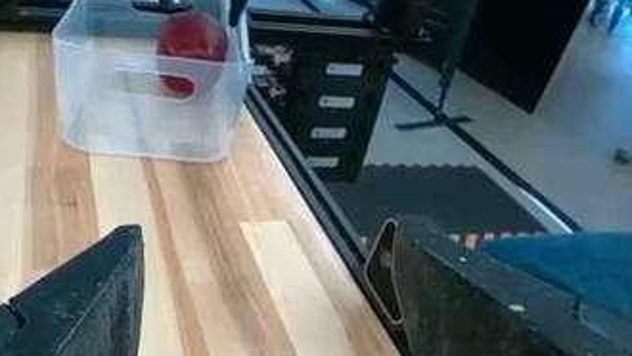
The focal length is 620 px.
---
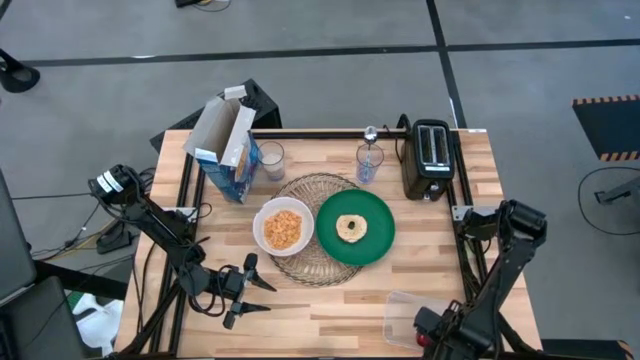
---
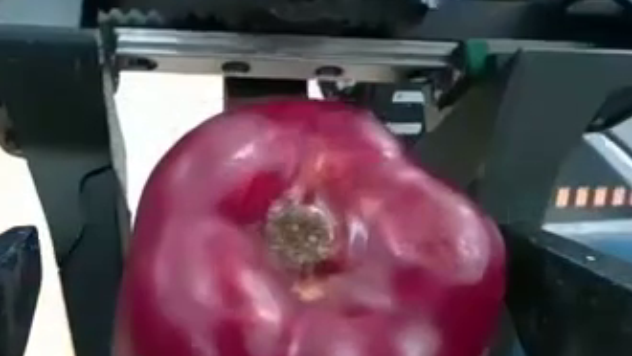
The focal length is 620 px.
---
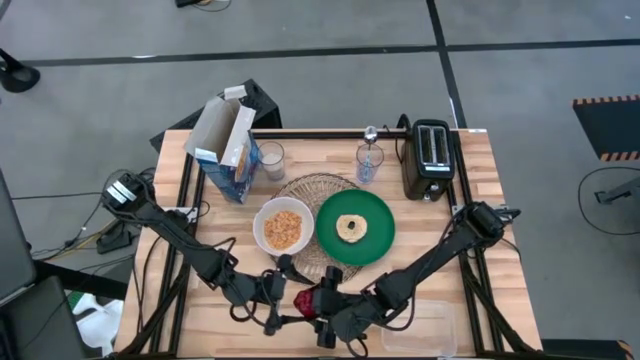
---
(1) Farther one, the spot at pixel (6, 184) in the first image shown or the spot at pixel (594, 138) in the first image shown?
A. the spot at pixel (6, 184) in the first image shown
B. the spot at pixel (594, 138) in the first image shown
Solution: B.
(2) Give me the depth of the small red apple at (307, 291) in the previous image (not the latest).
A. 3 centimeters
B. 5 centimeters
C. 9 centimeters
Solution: C.
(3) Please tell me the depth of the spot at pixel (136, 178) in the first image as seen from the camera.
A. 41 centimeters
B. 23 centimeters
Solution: A.
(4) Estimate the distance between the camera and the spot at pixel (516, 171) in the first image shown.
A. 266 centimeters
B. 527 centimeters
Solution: A.
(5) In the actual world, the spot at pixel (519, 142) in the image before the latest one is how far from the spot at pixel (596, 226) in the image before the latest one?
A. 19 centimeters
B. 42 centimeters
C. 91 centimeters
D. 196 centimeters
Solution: D.
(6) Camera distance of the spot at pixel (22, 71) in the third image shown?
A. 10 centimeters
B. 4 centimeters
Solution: A.
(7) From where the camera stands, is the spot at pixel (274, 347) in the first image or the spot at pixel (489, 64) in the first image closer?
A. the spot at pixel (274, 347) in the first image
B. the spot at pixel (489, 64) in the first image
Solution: A.
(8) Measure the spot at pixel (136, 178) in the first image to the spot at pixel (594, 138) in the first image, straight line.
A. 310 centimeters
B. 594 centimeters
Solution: A.
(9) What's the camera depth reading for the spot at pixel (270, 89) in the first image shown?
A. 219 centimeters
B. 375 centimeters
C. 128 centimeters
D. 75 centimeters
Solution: D.
